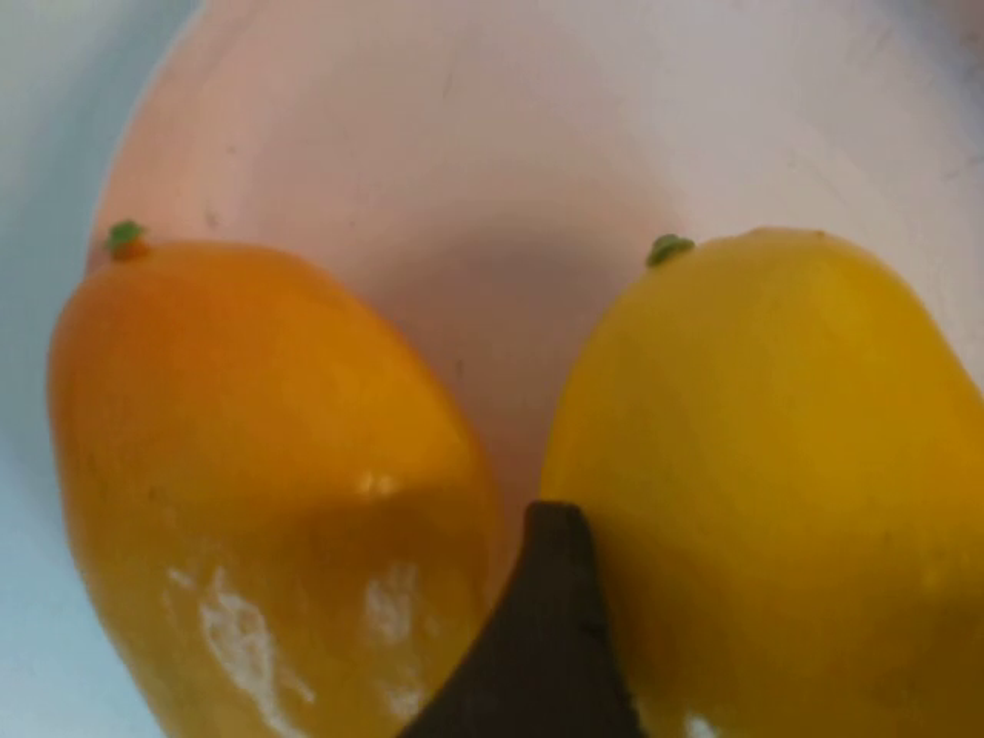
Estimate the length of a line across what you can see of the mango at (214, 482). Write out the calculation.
Physical size ≈ 6.7 cm
Edge pixels: (60, 482), (491, 482)
Apparent size = 491 - 60 = 431 px
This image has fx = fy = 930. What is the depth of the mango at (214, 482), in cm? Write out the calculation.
Distance from the camera = focal length · physical size / apparent size = 930 · 6.7 / 431 = 14.5 cm
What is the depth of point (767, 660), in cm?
9.2
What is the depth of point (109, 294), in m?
0.15
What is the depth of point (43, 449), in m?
0.21
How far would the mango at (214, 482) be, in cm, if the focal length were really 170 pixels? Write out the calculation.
Distance from the camera = focal length · physical size / apparent size = 170 · 6.7 / 431 = 2.6 cm
